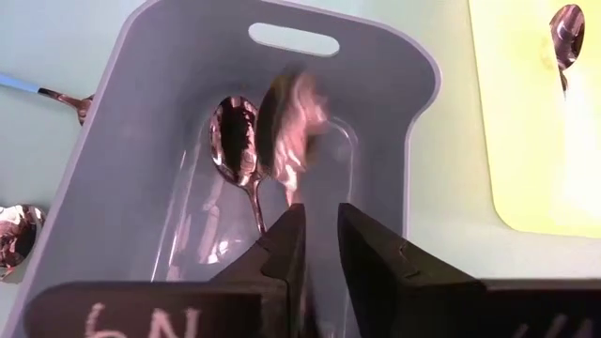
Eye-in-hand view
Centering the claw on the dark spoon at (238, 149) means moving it 4.7 centimetres left and 0.2 centimetres up.
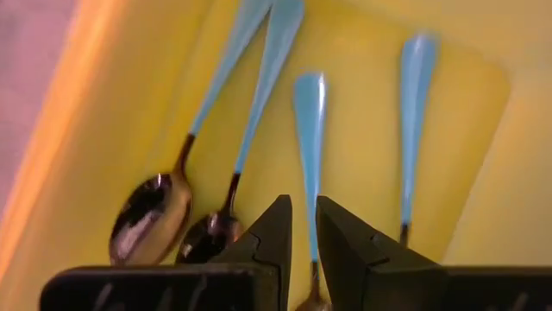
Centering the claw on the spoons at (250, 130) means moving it 2.5 centimetres left and 1.9 centimetres up.
